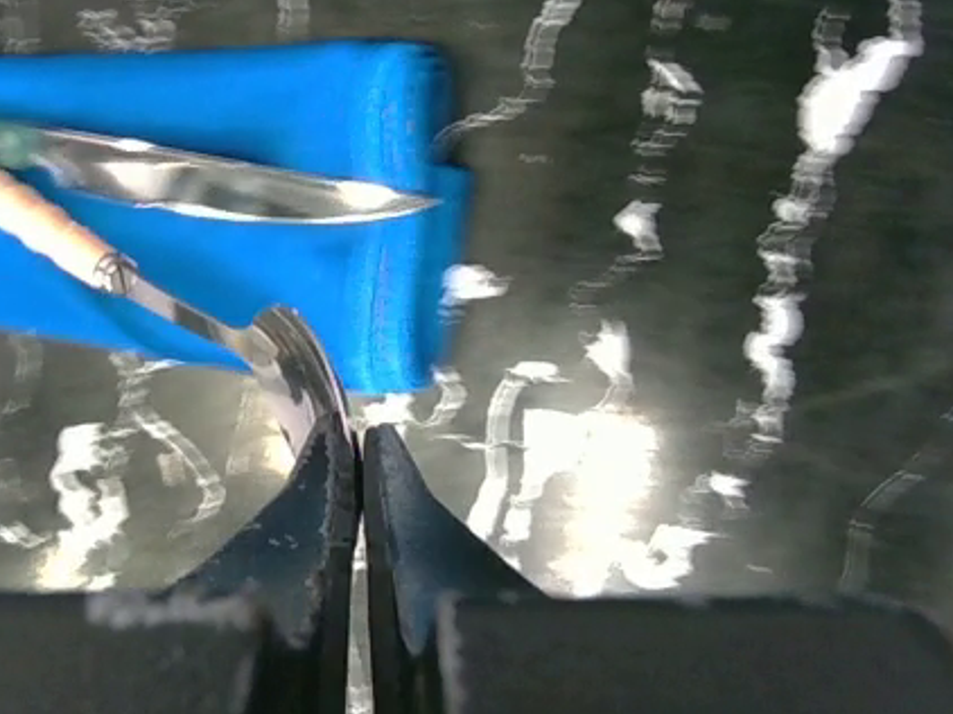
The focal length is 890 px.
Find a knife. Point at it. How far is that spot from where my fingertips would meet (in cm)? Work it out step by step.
Where the fingertips would meet: pixel (359, 441), depth ≈ 14.9 cm
Knife: pixel (118, 168), depth ≈ 24.7 cm
Ahead = object depth - fingertip depth = 24.7 - 14.9 = 9.8 cm
Right of the fingertips ≈ -6.9 cm
Down from the fingertips ≈ -6.3 cm
Total distance = sqrt(ahead^2 + right^2 + down^2) = sqrt(9.8^2 + (-6.9)^2 + (-6.3)^2) = 13.5 cm
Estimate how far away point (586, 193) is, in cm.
22.2
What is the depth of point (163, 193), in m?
0.245
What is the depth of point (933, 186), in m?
0.196
